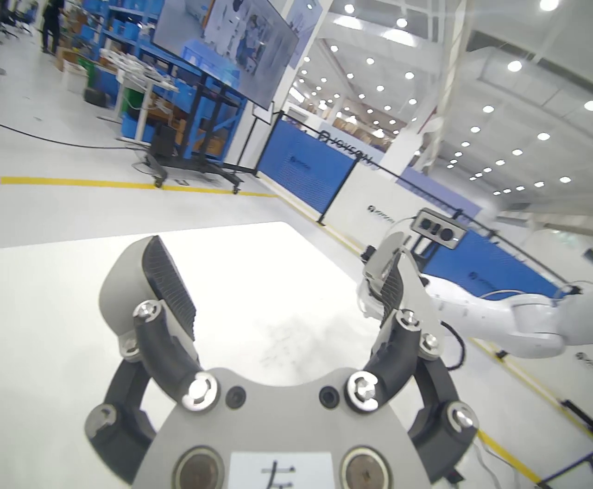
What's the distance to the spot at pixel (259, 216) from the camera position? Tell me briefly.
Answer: The spot at pixel (259, 216) lies at roughly 8.4 feet from the camera.
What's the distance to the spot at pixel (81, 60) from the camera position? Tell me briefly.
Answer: The spot at pixel (81, 60) lies at roughly 11.7 feet from the camera.
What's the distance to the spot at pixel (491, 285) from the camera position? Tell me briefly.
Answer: The spot at pixel (491, 285) lies at roughly 7.9 feet from the camera.
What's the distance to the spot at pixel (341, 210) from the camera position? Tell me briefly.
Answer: The spot at pixel (341, 210) lies at roughly 10.6 feet from the camera.
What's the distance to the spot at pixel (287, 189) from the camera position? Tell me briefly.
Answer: The spot at pixel (287, 189) lies at roughly 11.8 feet from the camera.
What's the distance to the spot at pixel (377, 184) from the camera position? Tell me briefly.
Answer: The spot at pixel (377, 184) lies at roughly 9.6 feet from the camera.
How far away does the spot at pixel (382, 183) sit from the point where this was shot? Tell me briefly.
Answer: From the lens, the spot at pixel (382, 183) is about 9.5 feet away.
